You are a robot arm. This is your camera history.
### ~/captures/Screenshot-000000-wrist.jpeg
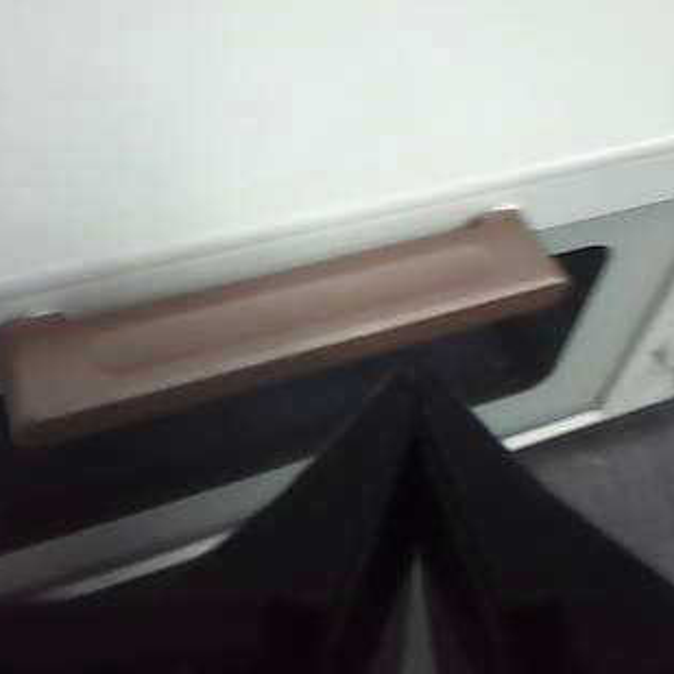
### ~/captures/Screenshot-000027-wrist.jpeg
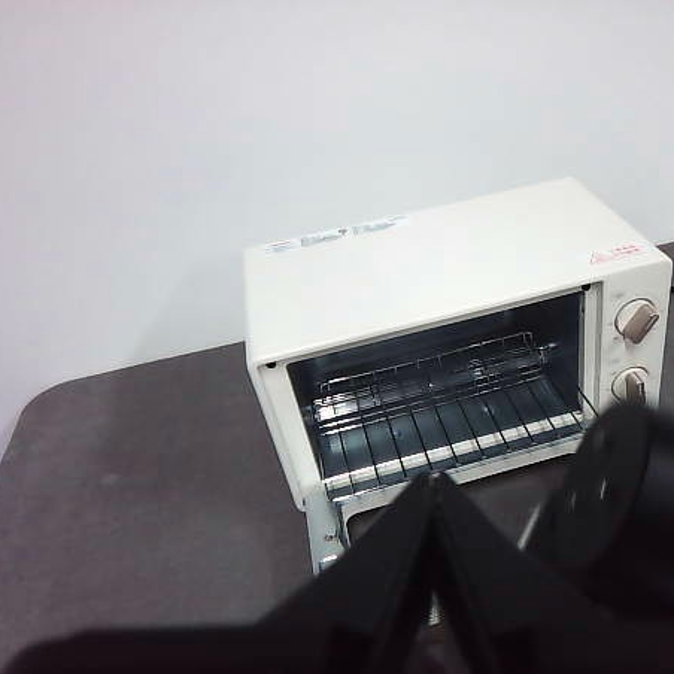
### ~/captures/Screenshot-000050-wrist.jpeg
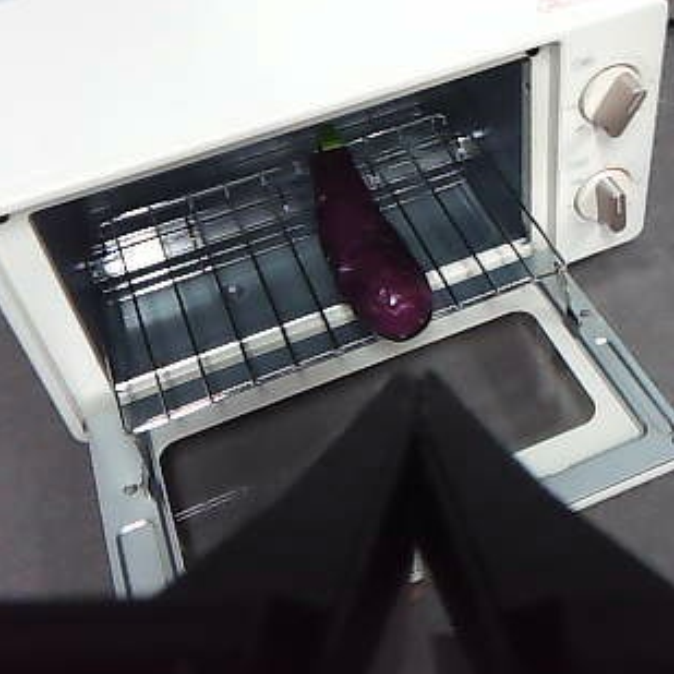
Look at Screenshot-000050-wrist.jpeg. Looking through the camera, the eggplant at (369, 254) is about 51.7cm away.
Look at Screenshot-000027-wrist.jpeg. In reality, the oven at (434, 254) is 36.0cm wide.
